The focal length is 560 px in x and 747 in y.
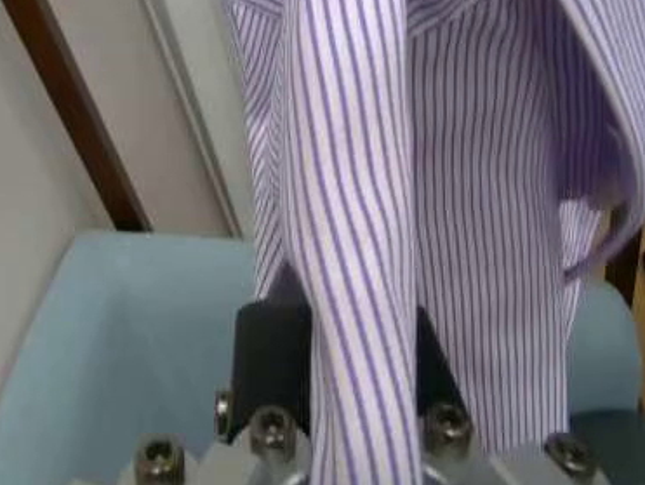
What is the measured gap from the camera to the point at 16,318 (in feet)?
1.956

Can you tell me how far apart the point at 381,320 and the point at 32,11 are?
25.40 inches

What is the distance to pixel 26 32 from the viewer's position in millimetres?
619

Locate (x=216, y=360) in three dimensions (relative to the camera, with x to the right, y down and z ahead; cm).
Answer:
(-14.4, 12.1, 74.8)

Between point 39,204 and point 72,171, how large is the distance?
9.1 centimetres

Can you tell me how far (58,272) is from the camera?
67.8 centimetres

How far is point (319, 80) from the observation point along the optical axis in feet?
0.373

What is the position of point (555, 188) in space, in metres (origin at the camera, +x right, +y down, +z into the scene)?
(0.073, -0.012, 0.186)

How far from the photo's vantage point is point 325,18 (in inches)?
4.48

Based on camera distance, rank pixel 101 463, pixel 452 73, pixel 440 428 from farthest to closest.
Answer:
1. pixel 101 463
2. pixel 452 73
3. pixel 440 428

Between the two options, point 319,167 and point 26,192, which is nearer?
point 319,167

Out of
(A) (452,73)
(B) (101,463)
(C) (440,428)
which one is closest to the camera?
(C) (440,428)

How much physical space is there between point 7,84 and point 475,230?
2.092ft

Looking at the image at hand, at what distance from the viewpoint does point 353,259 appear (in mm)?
108

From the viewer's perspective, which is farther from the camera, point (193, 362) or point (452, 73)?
point (193, 362)

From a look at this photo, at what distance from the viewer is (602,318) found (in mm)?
718

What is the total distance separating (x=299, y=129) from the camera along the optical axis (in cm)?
11.4

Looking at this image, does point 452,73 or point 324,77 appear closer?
point 324,77

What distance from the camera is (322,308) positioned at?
0.107 meters

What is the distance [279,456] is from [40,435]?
0.552 metres

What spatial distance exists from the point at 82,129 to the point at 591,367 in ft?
2.199

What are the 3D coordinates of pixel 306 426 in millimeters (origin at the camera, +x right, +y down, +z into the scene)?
(-3, 26, 104)
